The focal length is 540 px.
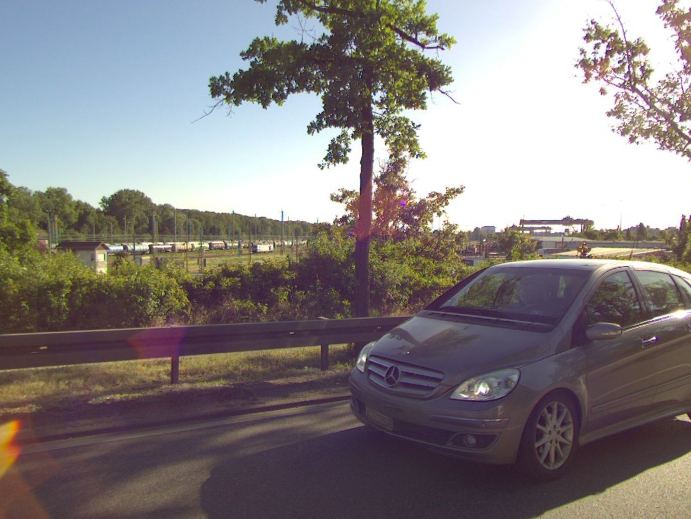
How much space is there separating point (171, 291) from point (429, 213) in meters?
9.85

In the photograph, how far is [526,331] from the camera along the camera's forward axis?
4.89 m

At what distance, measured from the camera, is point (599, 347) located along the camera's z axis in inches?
181

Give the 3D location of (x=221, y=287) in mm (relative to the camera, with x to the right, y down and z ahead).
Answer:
(-2502, 556, 10763)

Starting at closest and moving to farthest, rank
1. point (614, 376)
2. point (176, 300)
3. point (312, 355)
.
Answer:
1. point (614, 376)
2. point (312, 355)
3. point (176, 300)

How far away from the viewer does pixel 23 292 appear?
858cm

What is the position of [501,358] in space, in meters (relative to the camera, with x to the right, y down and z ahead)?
(1.29, 0.79, 4.67)

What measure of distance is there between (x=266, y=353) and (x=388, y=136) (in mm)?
3545

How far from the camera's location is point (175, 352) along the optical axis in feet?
18.3

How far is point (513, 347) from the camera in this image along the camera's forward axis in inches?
188

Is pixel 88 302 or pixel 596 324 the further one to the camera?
pixel 88 302

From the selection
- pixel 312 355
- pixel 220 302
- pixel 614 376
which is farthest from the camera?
pixel 220 302

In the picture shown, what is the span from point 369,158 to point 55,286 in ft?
17.8

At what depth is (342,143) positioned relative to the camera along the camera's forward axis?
27.7ft

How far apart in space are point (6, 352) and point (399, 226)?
12645 mm

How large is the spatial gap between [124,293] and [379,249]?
6828 mm

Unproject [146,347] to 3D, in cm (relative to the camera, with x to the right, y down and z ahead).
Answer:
(-200, 85, 528)

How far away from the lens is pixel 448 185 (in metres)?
16.7

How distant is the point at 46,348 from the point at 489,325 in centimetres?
409

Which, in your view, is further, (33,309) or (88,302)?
(88,302)

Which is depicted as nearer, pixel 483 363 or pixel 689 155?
pixel 483 363

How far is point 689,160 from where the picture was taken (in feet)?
51.5

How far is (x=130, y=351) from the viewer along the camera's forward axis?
520 centimetres
